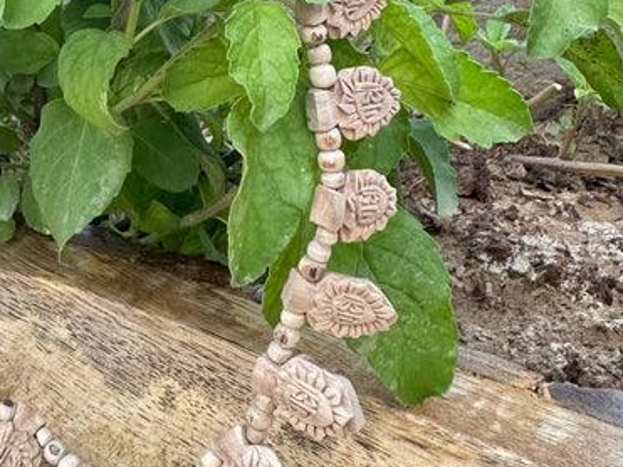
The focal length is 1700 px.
From where this photo was taken, how far away is the green leaf at pixel (x=413, y=306)? I need it in centimetres. Tell me briefly.
Answer: I'd estimate 39.8 centimeters.
